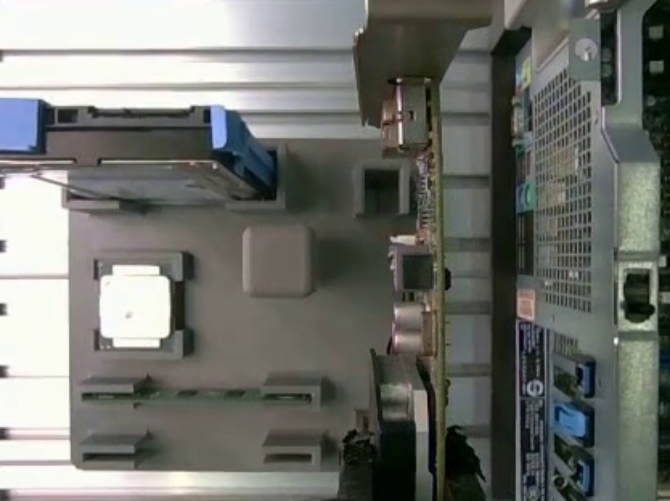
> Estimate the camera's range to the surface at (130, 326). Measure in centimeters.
38.5 centimeters
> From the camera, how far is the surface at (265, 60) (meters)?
0.407 meters
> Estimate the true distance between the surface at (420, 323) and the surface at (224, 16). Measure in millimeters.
319 millimeters
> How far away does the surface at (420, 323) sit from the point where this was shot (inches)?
6.0 inches
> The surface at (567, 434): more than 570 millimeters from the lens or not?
nope
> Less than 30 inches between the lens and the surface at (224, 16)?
yep
